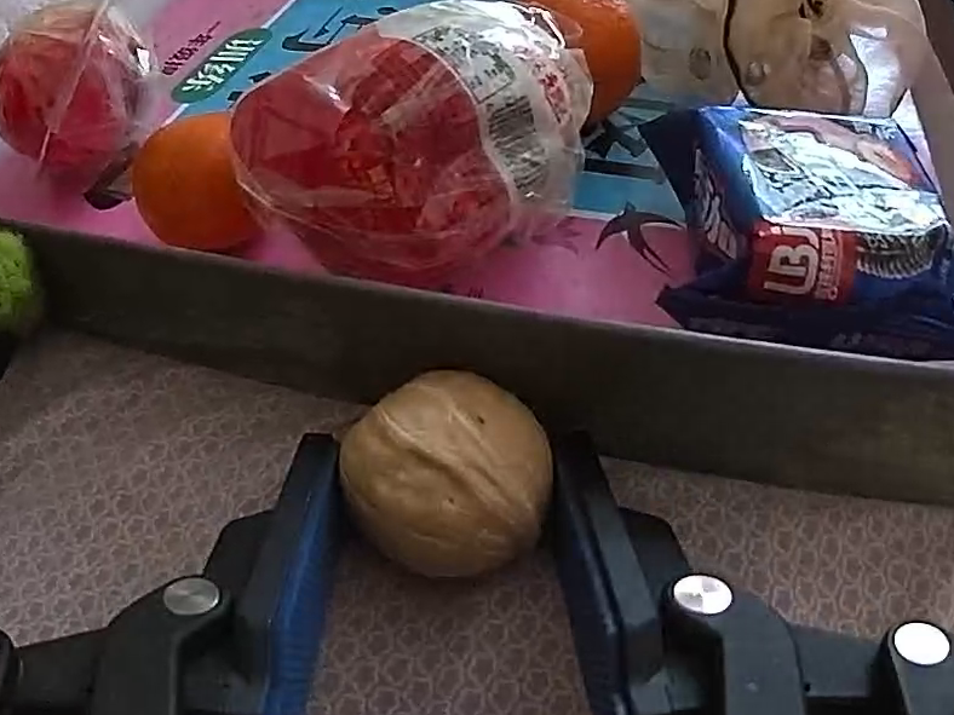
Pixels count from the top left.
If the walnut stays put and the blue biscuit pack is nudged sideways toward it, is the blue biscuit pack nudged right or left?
left
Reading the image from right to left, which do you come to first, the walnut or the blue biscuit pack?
the blue biscuit pack
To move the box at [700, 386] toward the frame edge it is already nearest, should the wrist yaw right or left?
left
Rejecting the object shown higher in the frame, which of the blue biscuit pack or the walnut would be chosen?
the walnut
